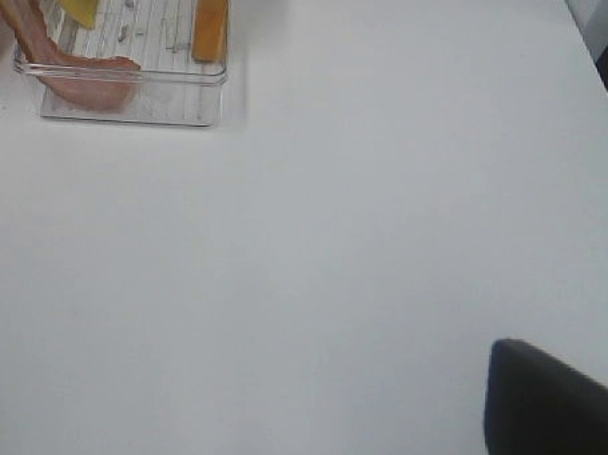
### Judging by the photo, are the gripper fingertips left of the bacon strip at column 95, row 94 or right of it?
Right.

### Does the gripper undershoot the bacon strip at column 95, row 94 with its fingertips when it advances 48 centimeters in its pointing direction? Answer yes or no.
No.

